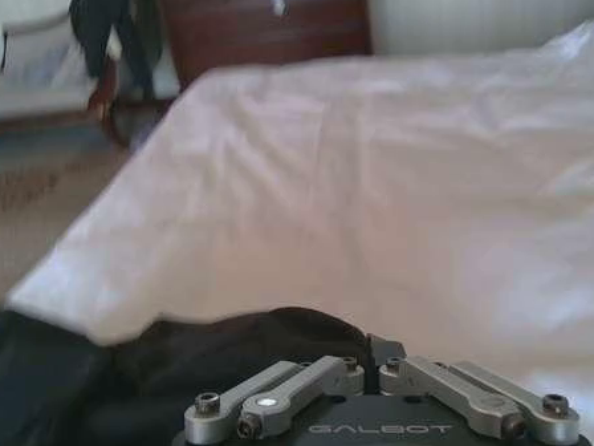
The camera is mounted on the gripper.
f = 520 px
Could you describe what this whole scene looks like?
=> The view looks across a large surface covered in white bedding, with a metal gripper at the bottom edge and some dark fabric beside it. In the blurry background there is reddish-brown wooden furniture, a pale wall and some dark hanging shapes at the upper left.
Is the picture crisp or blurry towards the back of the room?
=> Quite blurry.
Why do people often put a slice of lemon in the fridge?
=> It can help freshen the air and cover unpleasant food smells.
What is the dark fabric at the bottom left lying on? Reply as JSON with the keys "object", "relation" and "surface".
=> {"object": "dark fabric", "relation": "on", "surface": "white bedding"}
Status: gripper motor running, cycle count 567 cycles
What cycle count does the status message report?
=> 567 cycles
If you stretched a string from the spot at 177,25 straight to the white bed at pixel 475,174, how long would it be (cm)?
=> 257
